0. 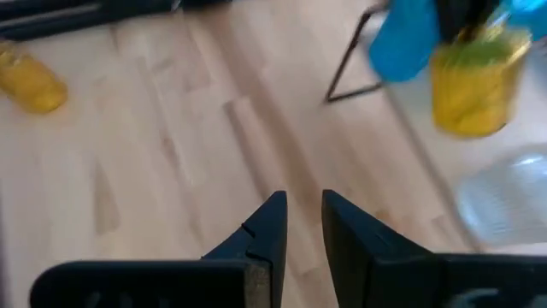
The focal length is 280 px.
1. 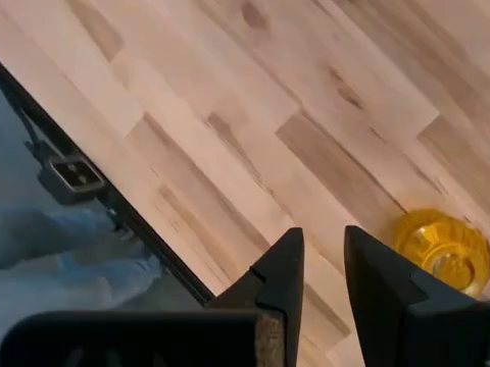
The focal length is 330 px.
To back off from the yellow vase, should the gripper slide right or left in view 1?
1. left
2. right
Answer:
1
